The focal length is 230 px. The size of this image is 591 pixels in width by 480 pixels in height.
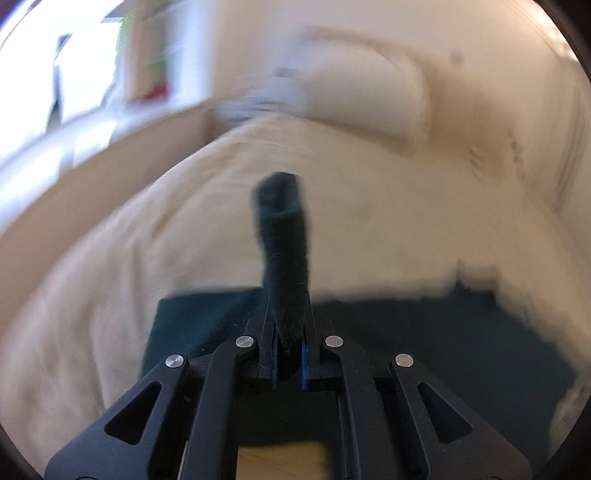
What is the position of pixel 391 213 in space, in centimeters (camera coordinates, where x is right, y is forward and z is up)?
(18.9, 39.9, 5.3)

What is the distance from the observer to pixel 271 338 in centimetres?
8.3

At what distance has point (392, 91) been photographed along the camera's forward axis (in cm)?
76.7

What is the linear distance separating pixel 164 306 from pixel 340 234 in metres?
0.248

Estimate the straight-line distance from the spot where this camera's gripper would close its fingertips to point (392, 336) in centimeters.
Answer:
13.0

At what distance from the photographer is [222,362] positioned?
65mm

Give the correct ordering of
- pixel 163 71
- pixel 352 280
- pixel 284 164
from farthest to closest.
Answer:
pixel 163 71, pixel 284 164, pixel 352 280

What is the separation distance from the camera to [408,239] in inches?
13.33

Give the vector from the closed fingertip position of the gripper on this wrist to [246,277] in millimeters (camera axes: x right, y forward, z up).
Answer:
(-48, 115, -5)

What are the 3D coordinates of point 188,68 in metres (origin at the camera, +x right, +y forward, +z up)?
(-0.799, 1.286, 1.363)

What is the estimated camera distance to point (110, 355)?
0.465 feet

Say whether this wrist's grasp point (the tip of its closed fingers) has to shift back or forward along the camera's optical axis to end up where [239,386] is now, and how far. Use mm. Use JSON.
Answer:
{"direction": "back", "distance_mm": 71}

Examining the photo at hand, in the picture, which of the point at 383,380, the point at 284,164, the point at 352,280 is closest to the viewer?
the point at 383,380

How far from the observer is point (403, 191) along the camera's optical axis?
1.616 ft

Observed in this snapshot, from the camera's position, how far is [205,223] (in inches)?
12.16

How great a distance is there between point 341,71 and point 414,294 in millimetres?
979

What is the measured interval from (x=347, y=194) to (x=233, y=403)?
1.399 ft

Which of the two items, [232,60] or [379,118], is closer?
[379,118]

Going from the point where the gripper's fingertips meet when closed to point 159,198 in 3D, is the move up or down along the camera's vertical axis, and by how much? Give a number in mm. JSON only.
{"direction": "up", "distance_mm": 109}

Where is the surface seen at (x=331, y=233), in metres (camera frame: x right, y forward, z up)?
(0.059, 0.327, 0.012)

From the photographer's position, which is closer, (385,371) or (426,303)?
(385,371)

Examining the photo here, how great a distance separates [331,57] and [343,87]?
0.198m

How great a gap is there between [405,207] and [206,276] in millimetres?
394

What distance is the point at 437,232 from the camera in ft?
1.217

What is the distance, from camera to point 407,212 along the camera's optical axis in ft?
1.355

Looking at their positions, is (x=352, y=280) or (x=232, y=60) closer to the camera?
(x=352, y=280)

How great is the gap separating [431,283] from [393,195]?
0.259 meters
